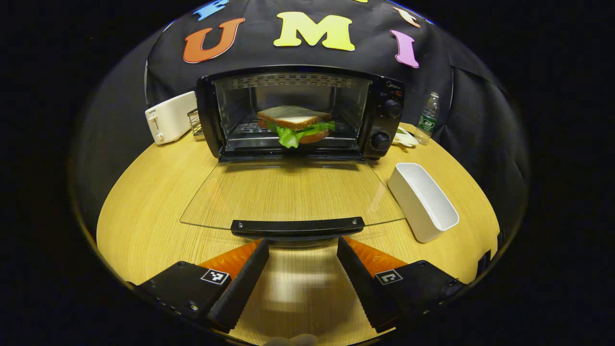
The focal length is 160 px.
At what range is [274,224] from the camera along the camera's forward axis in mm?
144

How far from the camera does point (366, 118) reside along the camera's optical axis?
0.694 ft

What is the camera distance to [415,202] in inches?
6.16

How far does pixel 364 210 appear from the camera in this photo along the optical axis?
19.5cm

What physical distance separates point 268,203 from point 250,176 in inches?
2.76

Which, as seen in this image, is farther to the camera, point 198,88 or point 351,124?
point 351,124

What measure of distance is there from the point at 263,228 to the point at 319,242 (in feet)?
0.20

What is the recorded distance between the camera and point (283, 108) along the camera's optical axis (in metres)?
0.26

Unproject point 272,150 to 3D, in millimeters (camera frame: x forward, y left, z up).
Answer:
(251, 56, 51)

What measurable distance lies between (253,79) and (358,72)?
6.19 inches

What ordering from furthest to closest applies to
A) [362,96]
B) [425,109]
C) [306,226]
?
[425,109] > [362,96] > [306,226]

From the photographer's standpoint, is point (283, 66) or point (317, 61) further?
point (317, 61)

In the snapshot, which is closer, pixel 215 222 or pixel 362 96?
pixel 215 222

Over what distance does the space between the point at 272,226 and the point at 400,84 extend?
0.28 metres

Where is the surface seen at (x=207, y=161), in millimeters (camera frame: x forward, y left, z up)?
(269, 203, 35)

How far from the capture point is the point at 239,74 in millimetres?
149

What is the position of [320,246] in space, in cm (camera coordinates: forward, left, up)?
(15.6, -1.6, -9.0)

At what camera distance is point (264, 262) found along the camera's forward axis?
118 millimetres

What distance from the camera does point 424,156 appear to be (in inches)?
12.56

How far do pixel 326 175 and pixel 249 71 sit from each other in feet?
0.71

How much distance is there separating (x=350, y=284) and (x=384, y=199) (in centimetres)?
14.8

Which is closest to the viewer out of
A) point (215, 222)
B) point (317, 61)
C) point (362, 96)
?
point (215, 222)

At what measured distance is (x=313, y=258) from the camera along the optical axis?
0.14 meters
